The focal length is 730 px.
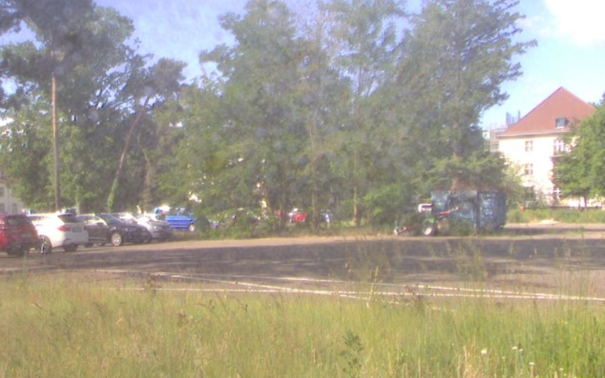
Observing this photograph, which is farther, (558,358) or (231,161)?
(231,161)

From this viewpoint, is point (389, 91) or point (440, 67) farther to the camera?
point (440, 67)

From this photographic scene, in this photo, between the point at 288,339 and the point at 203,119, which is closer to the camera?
the point at 288,339

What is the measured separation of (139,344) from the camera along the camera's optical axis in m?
5.61

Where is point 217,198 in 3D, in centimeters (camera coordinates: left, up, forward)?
(383, -40, 3258)

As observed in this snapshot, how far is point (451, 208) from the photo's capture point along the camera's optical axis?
31.5 metres

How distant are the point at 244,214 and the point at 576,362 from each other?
26.4 m

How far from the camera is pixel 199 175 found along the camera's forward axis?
30.6 m

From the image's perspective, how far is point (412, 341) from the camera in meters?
5.81

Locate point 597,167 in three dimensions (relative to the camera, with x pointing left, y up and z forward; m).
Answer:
(-27.38, 1.77, 76.50)

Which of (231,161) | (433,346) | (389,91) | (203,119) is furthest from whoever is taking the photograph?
(231,161)

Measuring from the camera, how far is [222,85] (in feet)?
115

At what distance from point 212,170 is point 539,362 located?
26.1 metres

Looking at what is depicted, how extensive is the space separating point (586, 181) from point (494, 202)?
48013 millimetres

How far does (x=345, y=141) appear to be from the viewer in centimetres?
2990

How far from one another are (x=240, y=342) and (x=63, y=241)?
20.6 metres

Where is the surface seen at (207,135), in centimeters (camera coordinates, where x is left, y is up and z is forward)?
(398, 217, 3042)

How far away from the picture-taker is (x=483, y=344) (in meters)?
4.73

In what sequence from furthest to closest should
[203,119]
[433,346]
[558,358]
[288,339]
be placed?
1. [203,119]
2. [288,339]
3. [433,346]
4. [558,358]

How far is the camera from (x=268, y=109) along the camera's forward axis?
33.9 meters

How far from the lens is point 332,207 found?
1257 inches

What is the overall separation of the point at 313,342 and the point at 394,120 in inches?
932

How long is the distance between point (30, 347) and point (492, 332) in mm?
3540
